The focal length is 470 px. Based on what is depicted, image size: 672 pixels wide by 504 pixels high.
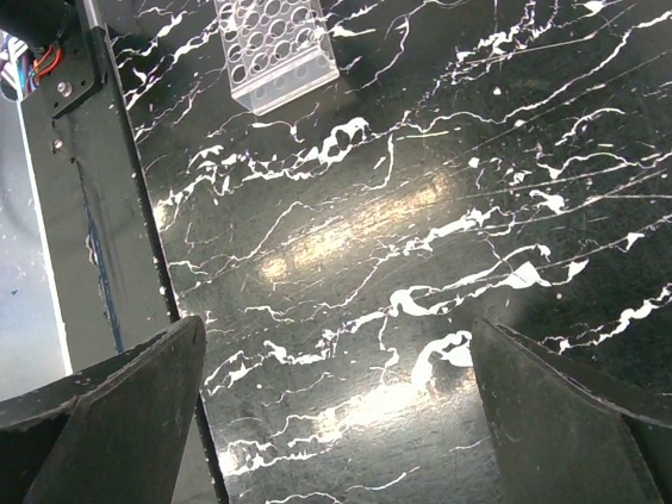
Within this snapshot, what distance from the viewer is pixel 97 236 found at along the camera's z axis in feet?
1.410

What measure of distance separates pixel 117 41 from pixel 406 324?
0.396 meters

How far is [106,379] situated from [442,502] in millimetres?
253

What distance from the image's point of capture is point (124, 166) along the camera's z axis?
429 mm

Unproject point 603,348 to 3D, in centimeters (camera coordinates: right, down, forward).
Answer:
(15.1, 5.4, 25.7)

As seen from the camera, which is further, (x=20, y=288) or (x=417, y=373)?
(x=20, y=288)

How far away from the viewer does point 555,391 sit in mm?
89

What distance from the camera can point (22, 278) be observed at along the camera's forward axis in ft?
1.520

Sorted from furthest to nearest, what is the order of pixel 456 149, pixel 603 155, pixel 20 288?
pixel 20 288, pixel 456 149, pixel 603 155

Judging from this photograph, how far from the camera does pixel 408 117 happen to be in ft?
1.070

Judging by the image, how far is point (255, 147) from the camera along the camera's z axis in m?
0.376

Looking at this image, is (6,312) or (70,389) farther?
(6,312)

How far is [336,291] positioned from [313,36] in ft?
0.637

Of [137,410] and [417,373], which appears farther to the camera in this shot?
[417,373]

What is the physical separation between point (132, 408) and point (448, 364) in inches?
8.97

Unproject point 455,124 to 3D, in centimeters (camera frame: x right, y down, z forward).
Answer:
(8.0, -8.5, 31.2)

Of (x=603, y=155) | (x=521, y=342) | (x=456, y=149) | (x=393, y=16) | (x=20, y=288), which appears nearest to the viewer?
(x=521, y=342)

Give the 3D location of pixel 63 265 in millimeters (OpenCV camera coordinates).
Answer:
(-258, 13, 441)

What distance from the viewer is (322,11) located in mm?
368

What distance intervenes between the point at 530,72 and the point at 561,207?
0.091 meters

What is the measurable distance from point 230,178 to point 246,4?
5.91 inches

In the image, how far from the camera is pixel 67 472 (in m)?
0.074

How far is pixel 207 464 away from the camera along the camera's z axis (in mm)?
348
